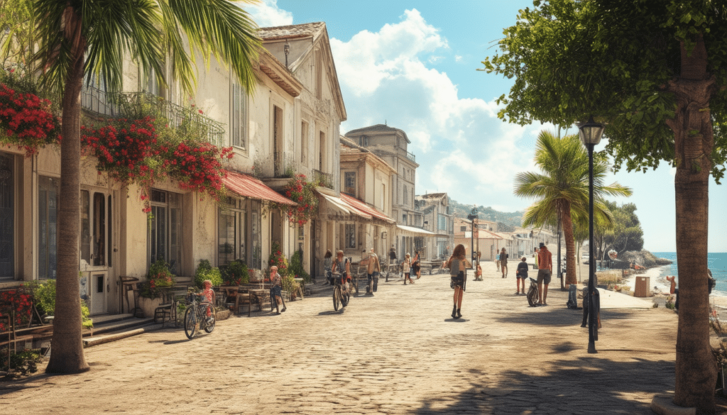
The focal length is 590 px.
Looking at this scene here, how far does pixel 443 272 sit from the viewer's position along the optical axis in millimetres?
39344

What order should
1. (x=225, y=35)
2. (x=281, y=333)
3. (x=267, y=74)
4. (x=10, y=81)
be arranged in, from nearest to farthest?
(x=225, y=35) < (x=10, y=81) < (x=281, y=333) < (x=267, y=74)

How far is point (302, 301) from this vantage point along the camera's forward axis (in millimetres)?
18297

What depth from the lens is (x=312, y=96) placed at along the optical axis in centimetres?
2477

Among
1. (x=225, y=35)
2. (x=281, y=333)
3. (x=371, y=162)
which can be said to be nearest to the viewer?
(x=225, y=35)

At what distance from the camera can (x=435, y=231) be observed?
63719mm

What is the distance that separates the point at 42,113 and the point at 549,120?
23.5 ft

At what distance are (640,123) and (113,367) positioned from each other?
7.20 m

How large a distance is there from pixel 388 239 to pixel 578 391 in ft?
120

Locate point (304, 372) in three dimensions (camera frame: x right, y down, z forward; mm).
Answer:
(-756, 2110, 7578)

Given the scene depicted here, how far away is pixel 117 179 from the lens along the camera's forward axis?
11.5 meters

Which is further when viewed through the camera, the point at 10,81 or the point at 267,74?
the point at 267,74

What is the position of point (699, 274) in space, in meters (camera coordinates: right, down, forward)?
(3.23, 0.64, 5.71)

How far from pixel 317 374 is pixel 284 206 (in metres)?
11.7

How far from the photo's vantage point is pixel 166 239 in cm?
1442

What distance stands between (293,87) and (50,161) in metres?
12.2

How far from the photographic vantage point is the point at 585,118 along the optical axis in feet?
25.2

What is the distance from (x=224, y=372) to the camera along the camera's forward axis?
768 centimetres

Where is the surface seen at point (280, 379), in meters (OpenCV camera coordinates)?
(-1.00, 2.08, 7.21)

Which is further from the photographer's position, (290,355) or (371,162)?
(371,162)

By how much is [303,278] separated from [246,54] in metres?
14.9

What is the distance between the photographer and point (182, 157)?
12.9m
